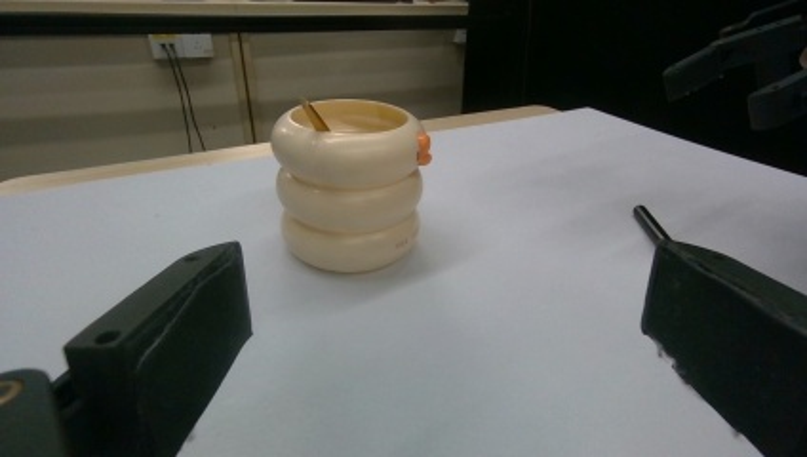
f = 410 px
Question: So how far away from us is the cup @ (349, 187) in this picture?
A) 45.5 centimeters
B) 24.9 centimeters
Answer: B

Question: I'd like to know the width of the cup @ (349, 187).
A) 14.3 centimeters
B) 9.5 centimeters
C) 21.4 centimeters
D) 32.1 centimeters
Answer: B

